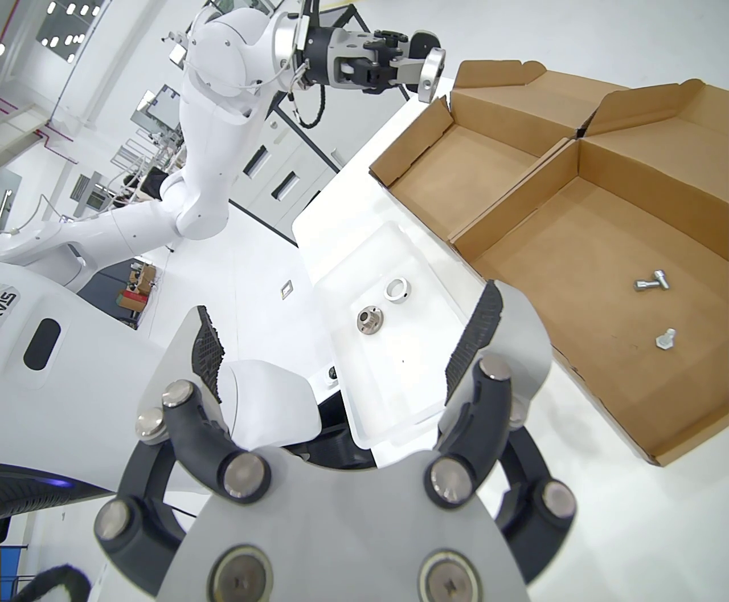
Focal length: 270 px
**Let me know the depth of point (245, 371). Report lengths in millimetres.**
around 513 mm

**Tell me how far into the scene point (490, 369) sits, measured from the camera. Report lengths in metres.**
around 0.07 m

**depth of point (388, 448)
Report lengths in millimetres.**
around 407 mm

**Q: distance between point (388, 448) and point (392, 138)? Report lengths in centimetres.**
around 73 cm

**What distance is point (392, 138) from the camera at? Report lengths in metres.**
around 0.72 m

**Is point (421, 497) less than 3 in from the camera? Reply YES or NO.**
YES

